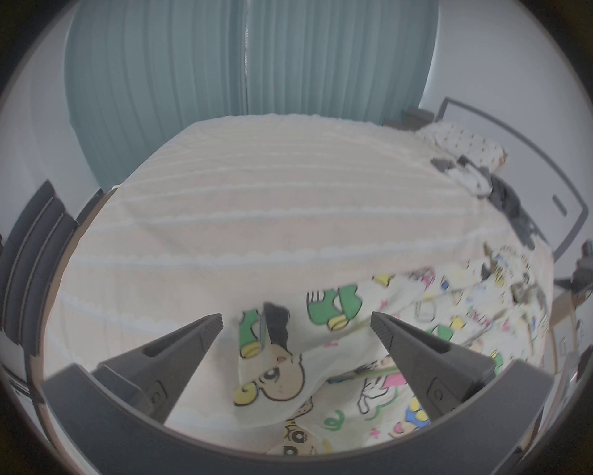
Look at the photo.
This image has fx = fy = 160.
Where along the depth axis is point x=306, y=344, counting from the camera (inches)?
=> The depth is 4.0 in.
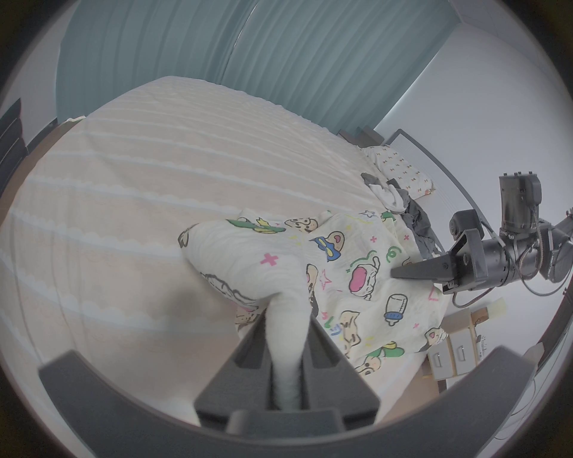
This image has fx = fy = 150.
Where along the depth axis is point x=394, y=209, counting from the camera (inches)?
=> The depth is 23.6 in.
